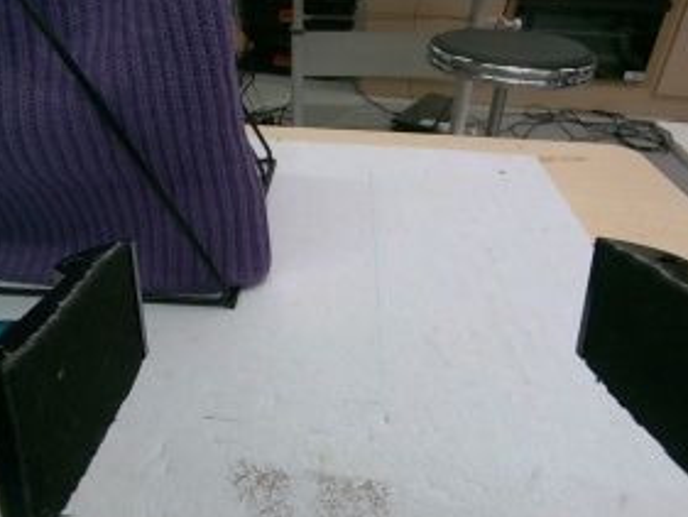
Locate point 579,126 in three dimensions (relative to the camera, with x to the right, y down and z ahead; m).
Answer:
(0.984, -0.558, 2.295)

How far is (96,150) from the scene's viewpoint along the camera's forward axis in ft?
0.679

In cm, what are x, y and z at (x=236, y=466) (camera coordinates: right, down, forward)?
(-3.6, 7.0, 17.7)

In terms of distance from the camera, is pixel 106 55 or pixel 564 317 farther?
pixel 564 317

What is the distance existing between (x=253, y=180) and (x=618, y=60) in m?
2.562

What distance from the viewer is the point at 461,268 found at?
0.281 m

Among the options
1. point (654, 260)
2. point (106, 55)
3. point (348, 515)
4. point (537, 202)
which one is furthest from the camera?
point (537, 202)

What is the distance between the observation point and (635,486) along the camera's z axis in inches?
7.18

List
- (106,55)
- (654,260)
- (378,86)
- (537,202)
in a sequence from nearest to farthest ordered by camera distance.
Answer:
(654,260) < (106,55) < (537,202) < (378,86)

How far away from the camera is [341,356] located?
0.223 meters

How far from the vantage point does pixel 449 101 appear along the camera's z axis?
2.356 meters

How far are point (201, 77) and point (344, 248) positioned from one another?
0.123 m

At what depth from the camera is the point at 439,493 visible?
17.5 cm

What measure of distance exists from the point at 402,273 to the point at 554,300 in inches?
2.88

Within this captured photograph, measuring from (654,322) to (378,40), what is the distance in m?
1.815

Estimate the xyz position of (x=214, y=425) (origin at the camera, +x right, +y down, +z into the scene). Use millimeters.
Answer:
(-47, 60, 190)

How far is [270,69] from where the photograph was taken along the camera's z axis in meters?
2.652

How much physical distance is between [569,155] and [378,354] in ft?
1.055

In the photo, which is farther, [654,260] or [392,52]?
[392,52]

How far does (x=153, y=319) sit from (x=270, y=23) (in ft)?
8.455

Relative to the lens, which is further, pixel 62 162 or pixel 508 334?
pixel 508 334

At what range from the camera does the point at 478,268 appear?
0.282 metres

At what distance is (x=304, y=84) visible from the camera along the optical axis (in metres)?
2.620
